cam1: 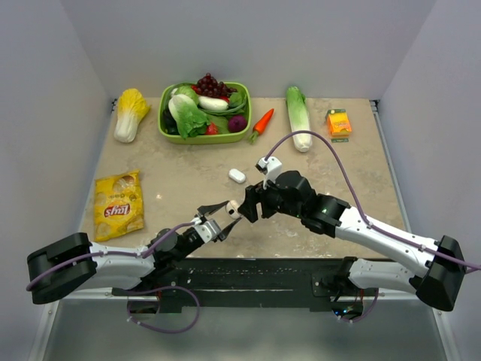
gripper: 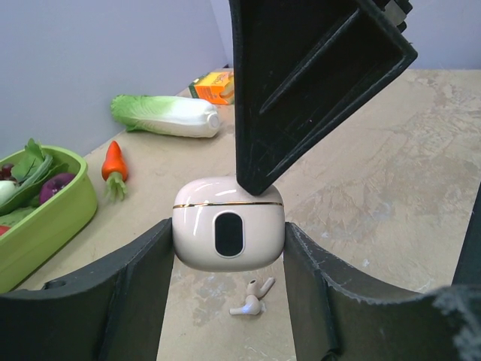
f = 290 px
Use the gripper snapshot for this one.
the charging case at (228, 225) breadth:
0.051 m
